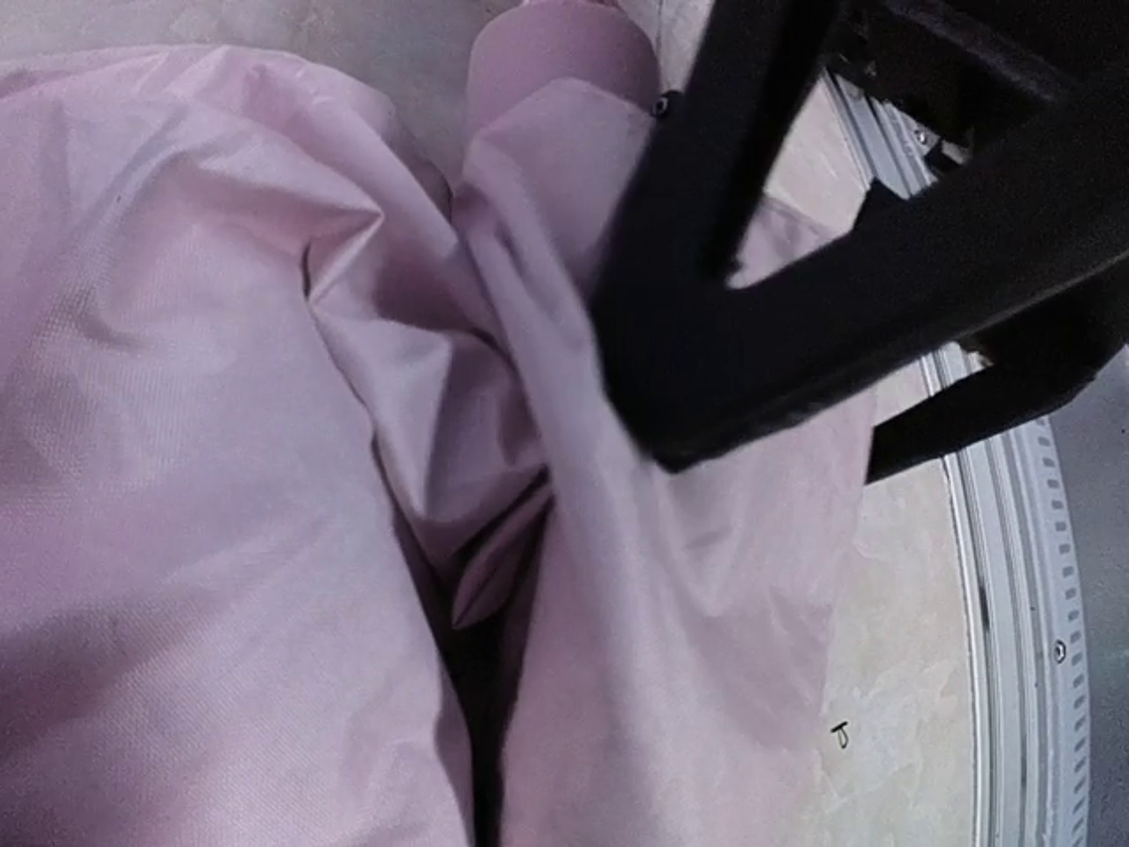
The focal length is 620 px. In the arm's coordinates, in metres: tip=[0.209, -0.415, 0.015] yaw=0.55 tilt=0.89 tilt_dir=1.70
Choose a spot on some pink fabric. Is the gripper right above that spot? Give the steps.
Pink fabric: at (314, 449)
Going straight down, the gripper lands at: (538, 722)
Error right in the picture ≈ -0.044 m
Error up in the picture ≈ 0.041 m
Picture right, in the arm's axes = (cos(yaw), sin(yaw)) = (cos(0.55), sin(0.55)) = (0.853, 0.523)
Picture up, in the arm's axes = (-sin(yaw), cos(yaw)) = (-0.523, 0.853)
Move = error right × picture right + error up × picture up = -0.044 × (0.853, 0.523) + 0.041 × (-0.523, 0.853) = (-0.059, 0.012) m
New position = tip + move = (0.209, -0.415) + (-0.059, 0.012) = (0.150, -0.403) m
Length of the move = √((-0.059)² + 0.012²) = 0.060 m
Lined up (within 0.02 m)? 0.060 ≥ 0.02, so no
